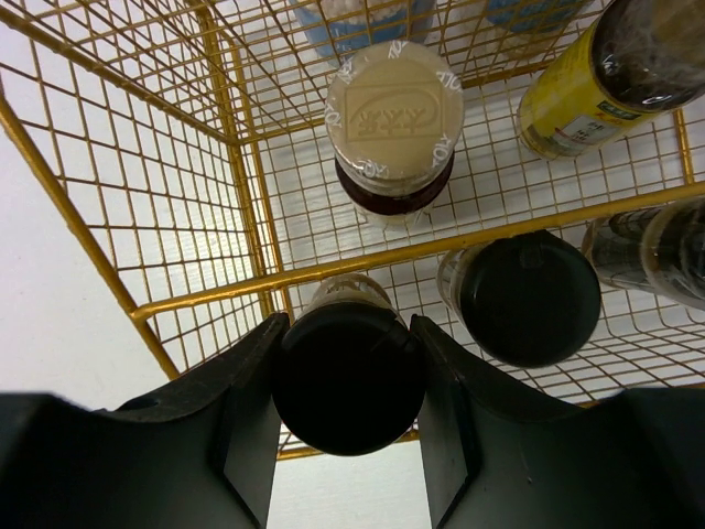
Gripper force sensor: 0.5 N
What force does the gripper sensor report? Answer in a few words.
0.5 N

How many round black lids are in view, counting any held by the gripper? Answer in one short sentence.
There are two round black lids in view.

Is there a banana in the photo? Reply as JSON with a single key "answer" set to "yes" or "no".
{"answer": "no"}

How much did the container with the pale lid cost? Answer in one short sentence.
I can't tell its price from the photo.

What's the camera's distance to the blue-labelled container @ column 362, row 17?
about 146 mm

